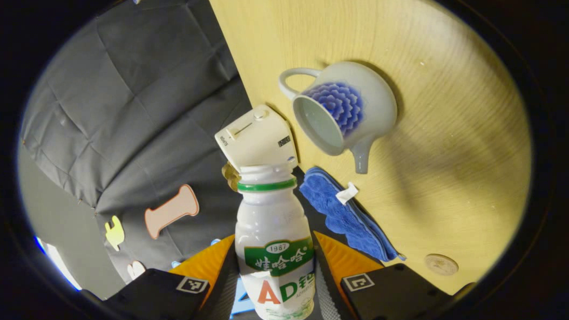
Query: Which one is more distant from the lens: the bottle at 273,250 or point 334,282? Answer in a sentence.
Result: It's the bottle at 273,250.
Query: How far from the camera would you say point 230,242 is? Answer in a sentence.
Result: It's about 4.4 inches away.
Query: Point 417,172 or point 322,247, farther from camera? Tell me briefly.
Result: Point 417,172, I'd say.
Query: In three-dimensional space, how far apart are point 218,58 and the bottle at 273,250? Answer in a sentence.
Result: It comes to 23.9 inches.
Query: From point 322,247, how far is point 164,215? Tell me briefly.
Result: About 24.3 inches, straight-line.
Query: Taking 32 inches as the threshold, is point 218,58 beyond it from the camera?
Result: No
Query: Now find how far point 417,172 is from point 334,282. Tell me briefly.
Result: approx 5.3 inches
